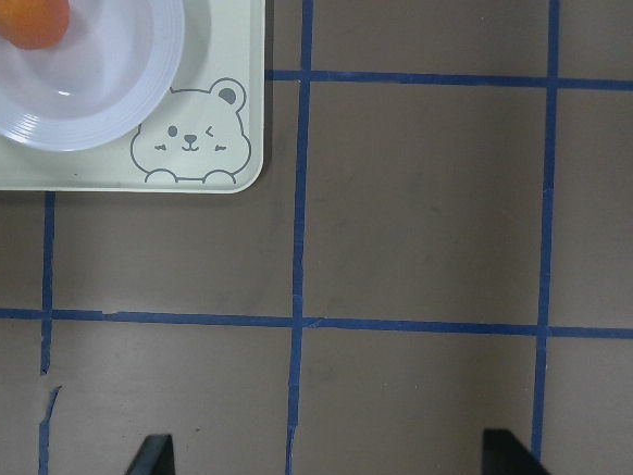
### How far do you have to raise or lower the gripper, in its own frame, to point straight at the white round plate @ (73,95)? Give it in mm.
up by 180 millimetres

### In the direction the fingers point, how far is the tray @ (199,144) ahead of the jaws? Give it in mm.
343 millimetres

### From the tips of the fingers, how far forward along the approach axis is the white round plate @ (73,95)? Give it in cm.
34.7 centimetres

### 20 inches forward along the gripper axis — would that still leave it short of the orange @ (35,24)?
no

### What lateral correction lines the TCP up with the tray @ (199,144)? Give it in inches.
left by 3.8 inches

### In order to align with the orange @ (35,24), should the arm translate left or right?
left

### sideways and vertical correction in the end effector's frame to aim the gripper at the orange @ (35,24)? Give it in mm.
left by 229 millimetres; up by 230 millimetres

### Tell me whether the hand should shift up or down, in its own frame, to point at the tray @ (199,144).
up

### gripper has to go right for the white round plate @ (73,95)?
no

